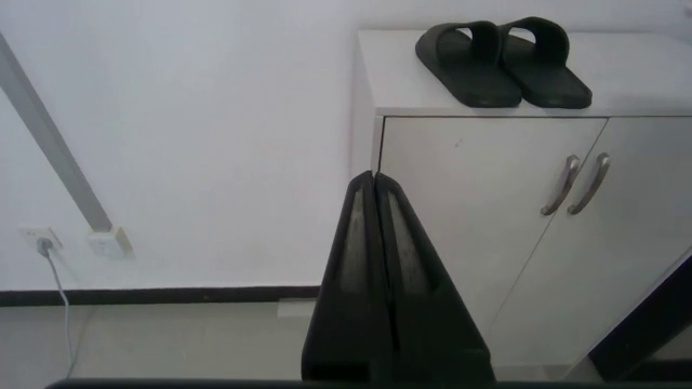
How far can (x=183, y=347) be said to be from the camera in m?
1.008

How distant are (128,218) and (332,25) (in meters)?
0.679

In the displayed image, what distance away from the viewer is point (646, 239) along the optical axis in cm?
56.2

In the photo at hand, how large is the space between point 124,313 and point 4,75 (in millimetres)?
729

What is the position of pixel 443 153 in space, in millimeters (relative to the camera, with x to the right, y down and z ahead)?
(119, -55, 419)

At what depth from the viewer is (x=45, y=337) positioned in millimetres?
1008

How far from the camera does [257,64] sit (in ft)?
2.131

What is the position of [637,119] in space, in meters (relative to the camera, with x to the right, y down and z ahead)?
(0.351, -0.096, 0.413)

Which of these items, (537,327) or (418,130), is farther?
(537,327)

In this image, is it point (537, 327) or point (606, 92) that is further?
point (537, 327)

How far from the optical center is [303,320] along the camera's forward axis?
3.546ft

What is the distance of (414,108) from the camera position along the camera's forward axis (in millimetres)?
375

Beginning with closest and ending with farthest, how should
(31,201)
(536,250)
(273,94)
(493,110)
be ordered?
(493,110), (536,250), (273,94), (31,201)

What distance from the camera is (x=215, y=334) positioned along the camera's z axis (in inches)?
40.87

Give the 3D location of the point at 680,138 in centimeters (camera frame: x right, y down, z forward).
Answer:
(42.5, -7.7, 43.6)

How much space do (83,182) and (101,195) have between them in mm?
47

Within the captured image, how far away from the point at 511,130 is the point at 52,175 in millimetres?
928

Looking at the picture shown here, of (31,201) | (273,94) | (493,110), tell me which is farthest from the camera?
(31,201)

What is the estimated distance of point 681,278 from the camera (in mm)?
748

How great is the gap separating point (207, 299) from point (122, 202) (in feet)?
1.342

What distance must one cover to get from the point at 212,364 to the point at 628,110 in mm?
1076

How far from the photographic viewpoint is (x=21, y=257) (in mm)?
941
